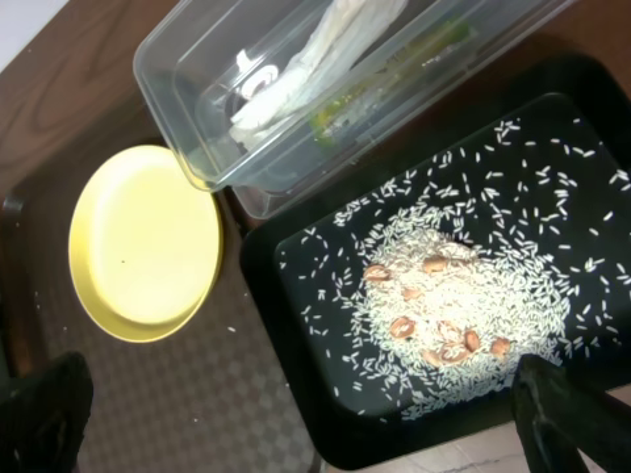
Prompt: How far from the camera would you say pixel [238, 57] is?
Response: 354mm.

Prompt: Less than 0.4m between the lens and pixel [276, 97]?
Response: Yes.

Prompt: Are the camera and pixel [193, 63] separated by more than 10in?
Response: Yes.

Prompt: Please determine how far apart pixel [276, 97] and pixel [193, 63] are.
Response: 71mm.

